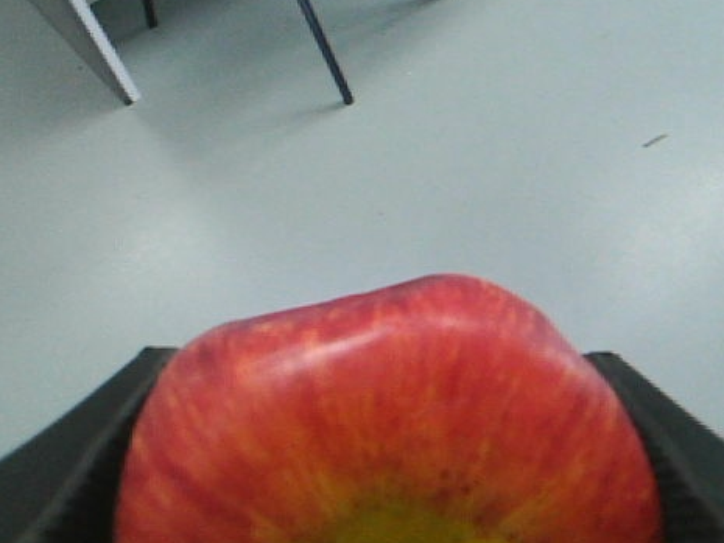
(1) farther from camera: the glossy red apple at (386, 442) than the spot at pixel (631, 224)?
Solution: Nope
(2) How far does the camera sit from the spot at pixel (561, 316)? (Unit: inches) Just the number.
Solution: 46.9
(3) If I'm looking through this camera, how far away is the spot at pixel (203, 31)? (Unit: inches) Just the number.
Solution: 61.8
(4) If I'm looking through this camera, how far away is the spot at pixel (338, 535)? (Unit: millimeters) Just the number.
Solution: 84
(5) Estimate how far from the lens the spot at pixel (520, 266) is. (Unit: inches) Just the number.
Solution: 48.8
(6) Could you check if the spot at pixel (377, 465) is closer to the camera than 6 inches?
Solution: Yep
